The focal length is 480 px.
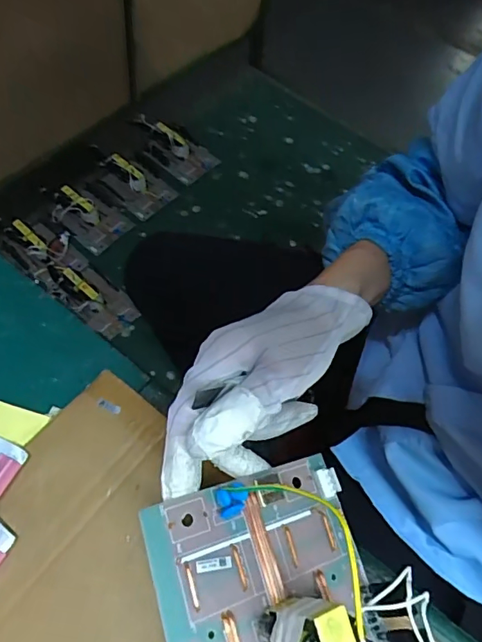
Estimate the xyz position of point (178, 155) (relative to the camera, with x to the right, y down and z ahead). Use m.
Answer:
(-0.148, -0.395, 1.145)

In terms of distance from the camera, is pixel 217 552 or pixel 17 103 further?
pixel 17 103

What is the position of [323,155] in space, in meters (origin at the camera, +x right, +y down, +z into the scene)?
(0.204, -0.410, 1.177)

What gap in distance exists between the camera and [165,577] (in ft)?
0.761

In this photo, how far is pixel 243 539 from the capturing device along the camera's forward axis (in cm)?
25.1

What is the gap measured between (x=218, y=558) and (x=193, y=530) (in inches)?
0.73

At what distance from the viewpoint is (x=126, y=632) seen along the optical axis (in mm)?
287

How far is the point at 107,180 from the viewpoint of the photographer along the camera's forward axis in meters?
1.112

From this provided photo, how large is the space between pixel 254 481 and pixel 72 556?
5.17 inches

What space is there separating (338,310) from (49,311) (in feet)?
0.809

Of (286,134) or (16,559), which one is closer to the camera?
(16,559)

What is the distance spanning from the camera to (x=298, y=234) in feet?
3.566

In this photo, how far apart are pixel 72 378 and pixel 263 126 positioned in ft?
3.372

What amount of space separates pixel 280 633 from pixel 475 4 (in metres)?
2.845

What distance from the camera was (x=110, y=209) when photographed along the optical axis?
3.578 feet

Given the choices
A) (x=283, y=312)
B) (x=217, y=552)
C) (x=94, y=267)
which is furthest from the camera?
(x=94, y=267)

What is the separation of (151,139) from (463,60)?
1448 millimetres

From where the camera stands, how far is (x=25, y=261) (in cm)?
100.0

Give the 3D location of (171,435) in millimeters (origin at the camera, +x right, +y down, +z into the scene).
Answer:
(-36, 59, 251)

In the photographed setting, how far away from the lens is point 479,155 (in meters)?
0.286

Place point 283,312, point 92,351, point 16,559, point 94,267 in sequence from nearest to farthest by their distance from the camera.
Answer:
point 283,312 → point 16,559 → point 92,351 → point 94,267

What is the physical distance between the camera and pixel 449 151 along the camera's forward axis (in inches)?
12.55

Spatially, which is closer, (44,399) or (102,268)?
(44,399)
